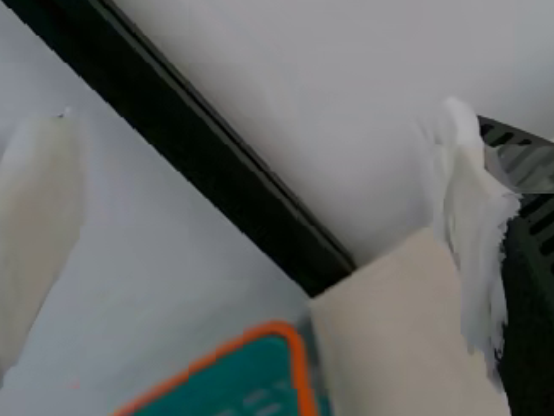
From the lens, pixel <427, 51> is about 497 mm away.
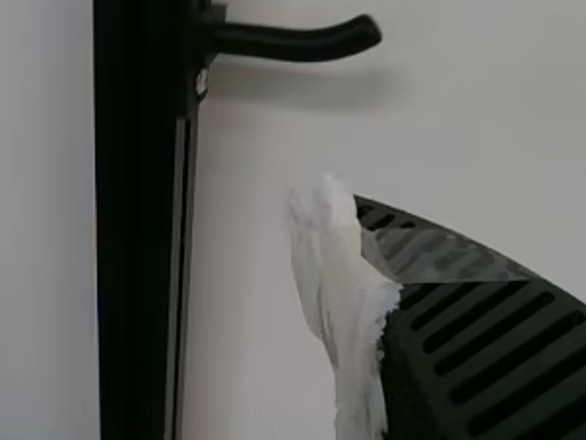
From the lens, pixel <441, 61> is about 366 mm away.
